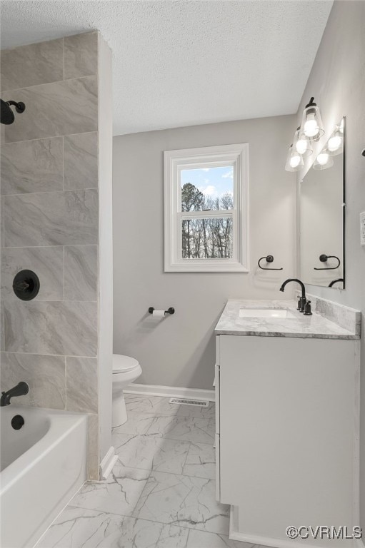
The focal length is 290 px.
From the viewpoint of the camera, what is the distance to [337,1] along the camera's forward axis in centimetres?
141

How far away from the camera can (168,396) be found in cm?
266

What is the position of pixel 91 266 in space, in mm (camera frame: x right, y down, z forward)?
(-503, -42, 1606)

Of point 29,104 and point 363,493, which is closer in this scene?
point 363,493

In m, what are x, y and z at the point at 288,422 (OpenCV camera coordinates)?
(0.44, 0.61, 1.19)

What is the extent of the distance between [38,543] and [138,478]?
1.71 ft

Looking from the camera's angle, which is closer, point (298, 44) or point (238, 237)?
point (298, 44)

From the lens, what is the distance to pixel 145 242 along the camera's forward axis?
9.04ft

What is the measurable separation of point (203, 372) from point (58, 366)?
1368 millimetres

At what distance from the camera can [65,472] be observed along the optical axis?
4.57ft

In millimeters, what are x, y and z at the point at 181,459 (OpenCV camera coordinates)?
(-9, 1114, 1742)

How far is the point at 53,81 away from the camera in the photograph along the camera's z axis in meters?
1.65

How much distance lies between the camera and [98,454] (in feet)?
5.19

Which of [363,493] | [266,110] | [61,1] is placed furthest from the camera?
[266,110]

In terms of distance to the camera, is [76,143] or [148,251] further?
[148,251]

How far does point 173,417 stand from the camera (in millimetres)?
2270

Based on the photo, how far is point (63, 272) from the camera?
1.65 m

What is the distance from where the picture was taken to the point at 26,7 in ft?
4.85

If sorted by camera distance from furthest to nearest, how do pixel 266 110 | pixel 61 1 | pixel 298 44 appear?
pixel 266 110 > pixel 298 44 > pixel 61 1

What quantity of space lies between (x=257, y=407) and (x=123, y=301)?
1856mm

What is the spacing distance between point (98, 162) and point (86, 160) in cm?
7

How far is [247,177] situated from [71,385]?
2.09 meters

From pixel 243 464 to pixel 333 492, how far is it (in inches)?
14.4
